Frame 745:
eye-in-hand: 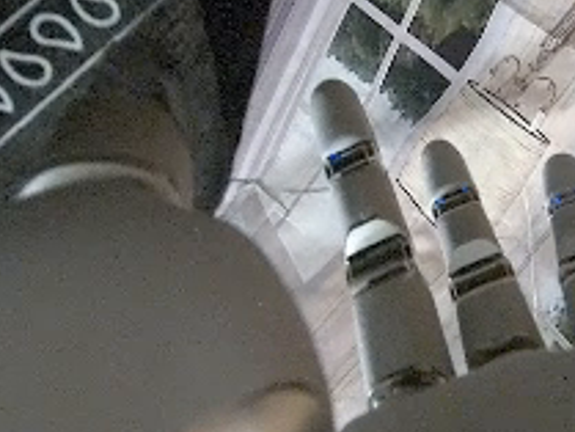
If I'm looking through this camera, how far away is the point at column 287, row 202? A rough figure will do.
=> 0.68 metres
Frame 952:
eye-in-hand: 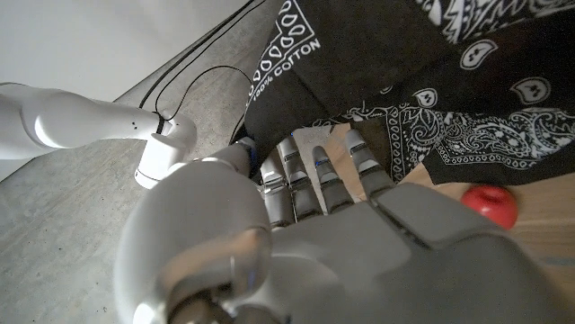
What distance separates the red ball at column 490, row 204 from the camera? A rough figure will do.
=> 0.33 metres
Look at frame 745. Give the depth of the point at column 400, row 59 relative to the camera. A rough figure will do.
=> 0.59 metres
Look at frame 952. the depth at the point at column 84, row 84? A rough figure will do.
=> 0.79 metres
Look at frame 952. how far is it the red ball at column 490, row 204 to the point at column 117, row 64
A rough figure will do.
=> 1.21 metres
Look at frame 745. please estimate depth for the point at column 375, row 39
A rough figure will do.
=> 0.62 metres
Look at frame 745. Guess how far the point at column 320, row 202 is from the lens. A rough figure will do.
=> 0.64 metres
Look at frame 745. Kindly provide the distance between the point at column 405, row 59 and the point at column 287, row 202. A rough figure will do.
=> 0.19 metres
